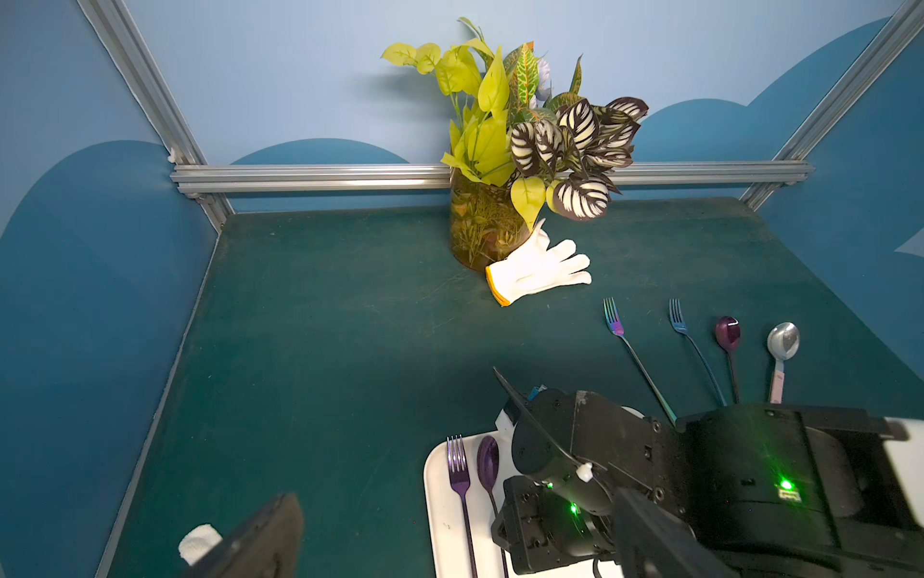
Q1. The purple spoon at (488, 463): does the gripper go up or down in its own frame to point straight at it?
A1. down

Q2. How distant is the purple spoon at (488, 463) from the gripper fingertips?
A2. 30.9 cm

